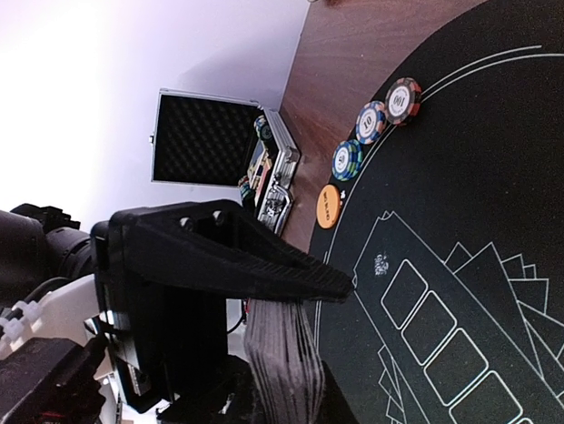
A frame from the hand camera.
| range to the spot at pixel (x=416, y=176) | 216 mm |
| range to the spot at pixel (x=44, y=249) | 142 mm |
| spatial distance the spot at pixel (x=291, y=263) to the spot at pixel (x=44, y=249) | 145 mm |
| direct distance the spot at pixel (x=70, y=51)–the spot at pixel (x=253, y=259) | 666 mm |
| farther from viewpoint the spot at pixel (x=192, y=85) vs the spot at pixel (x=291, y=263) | the spot at pixel (x=192, y=85) |
